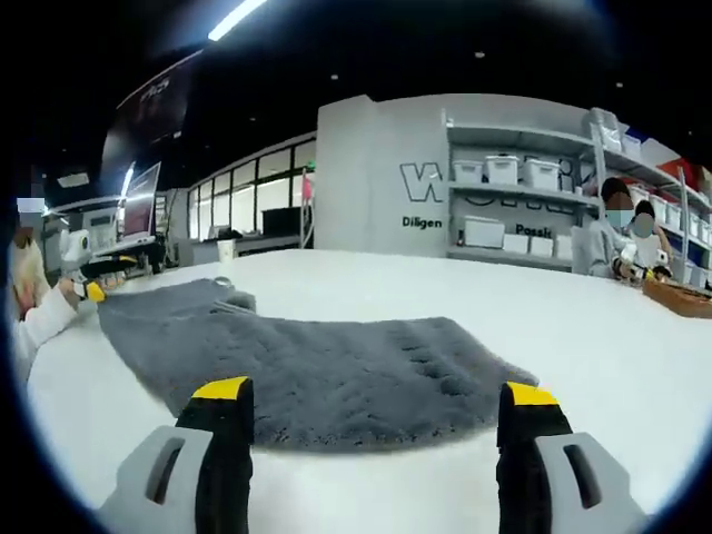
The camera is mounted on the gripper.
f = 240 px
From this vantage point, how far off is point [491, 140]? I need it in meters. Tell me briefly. 1.81 m.
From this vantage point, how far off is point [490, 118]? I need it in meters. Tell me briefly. 1.93 m.
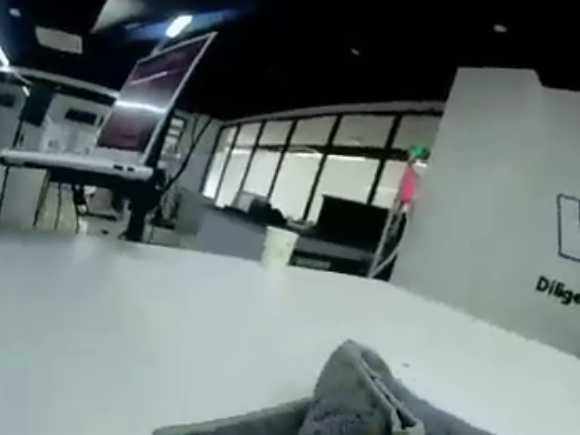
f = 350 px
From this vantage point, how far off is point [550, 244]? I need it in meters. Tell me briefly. 1.97 m.
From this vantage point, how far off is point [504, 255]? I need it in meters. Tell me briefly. 2.21 m.
